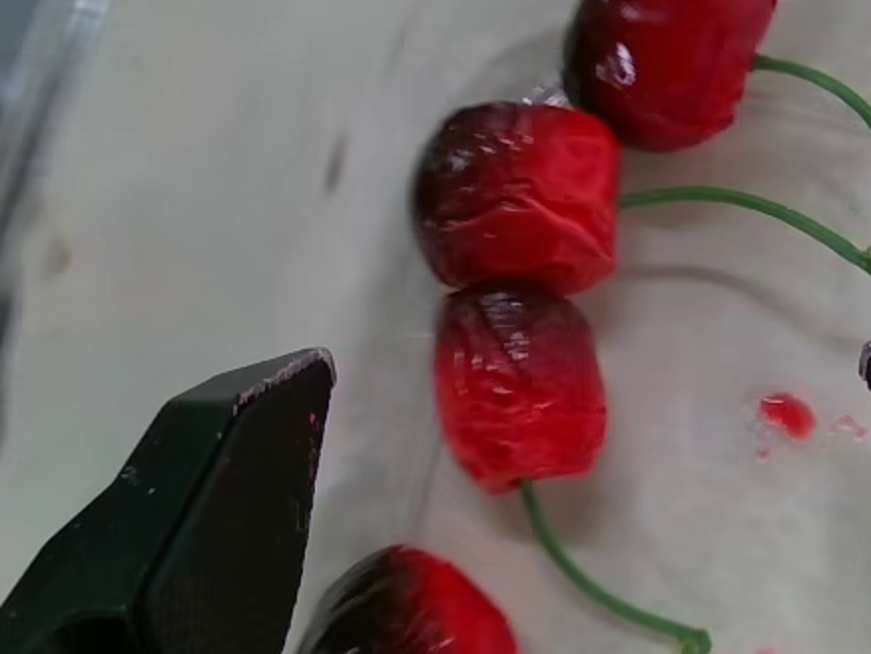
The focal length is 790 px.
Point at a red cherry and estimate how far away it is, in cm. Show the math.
Pixel: (672, 20)
Opposite edges: (579, 9), (748, 70)
Size in pixels = √((748 − 579)² + (70 − 9)²) = 180 px
True size ≈ 2.7 cm
Depth = focal length × true size ÷ size in pixels = 790 × 2.7 ÷ 180 = 11.8 cm
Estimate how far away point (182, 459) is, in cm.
6.9
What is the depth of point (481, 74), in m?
0.13
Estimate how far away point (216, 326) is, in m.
0.13
